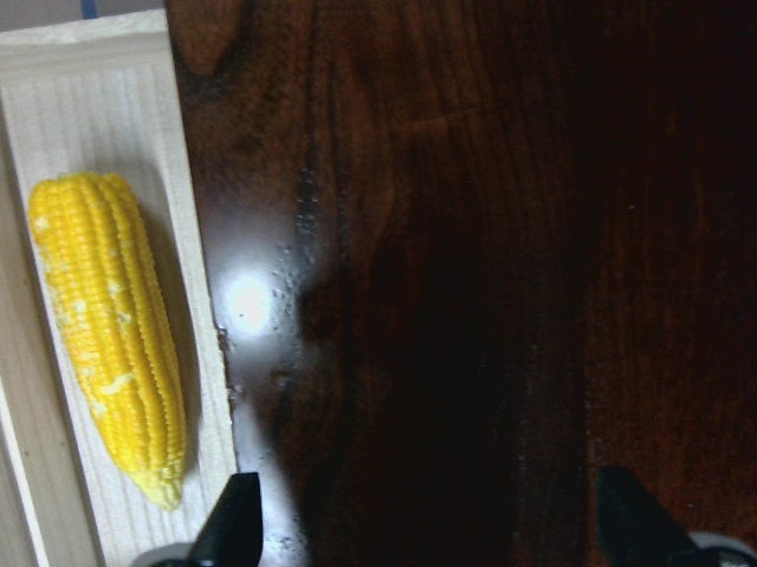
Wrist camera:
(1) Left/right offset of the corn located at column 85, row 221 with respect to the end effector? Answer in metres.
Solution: left by 0.149
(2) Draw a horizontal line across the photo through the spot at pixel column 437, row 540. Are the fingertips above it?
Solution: yes
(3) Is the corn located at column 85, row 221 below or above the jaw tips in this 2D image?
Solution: above
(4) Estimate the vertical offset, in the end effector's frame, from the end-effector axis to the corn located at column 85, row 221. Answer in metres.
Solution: up by 0.076
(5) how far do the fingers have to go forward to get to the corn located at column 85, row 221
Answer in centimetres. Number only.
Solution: 10.0
